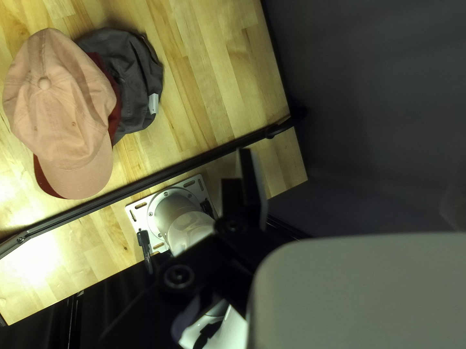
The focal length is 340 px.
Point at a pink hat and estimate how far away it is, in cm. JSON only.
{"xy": [58, 91], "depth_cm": 52.2}
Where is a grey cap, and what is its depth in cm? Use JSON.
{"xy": [123, 47], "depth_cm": 61.3}
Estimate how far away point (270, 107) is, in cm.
79.3
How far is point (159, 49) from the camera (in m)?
0.69
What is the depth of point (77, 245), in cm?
71.1
